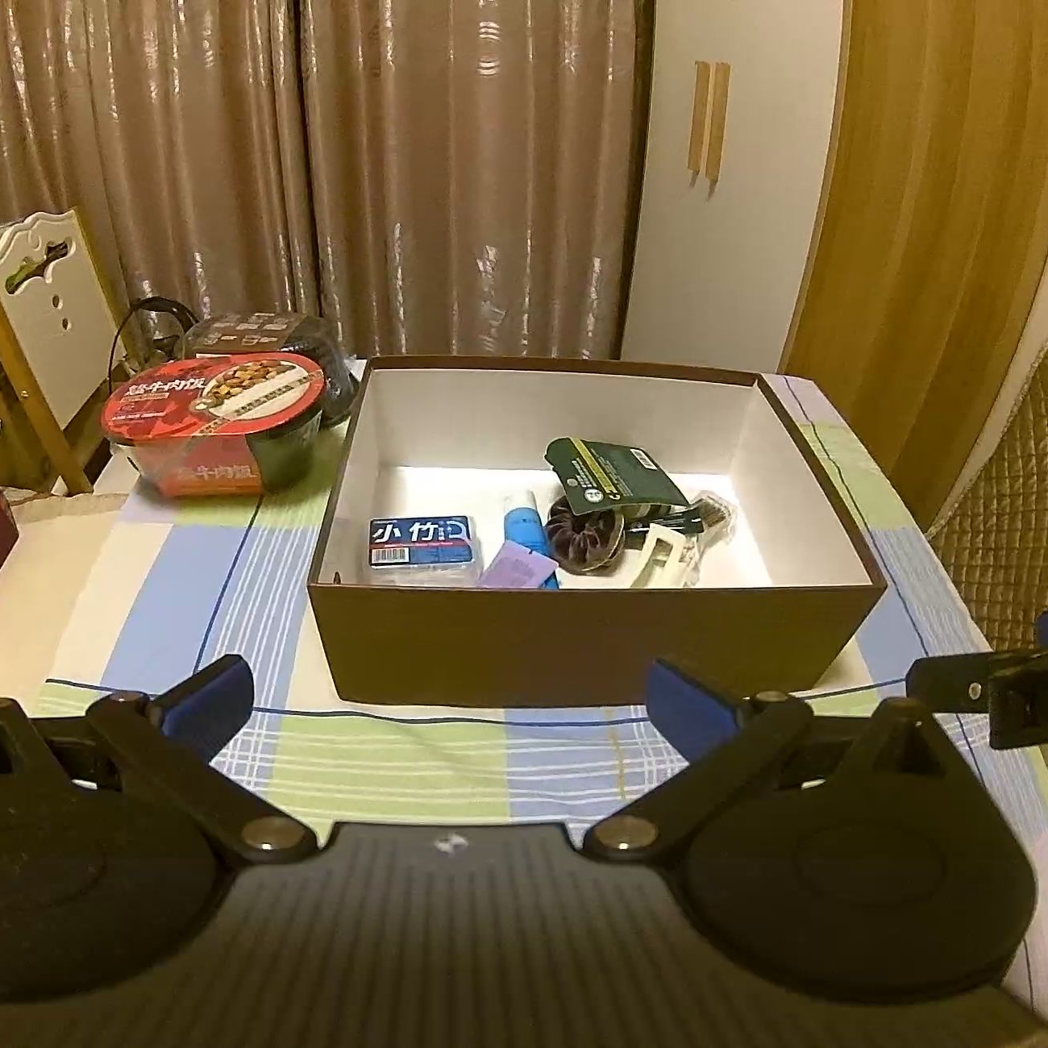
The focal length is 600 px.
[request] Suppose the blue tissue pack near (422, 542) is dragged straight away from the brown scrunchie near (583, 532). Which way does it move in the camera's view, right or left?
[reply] left
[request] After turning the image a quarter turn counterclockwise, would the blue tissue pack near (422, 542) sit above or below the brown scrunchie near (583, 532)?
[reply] below
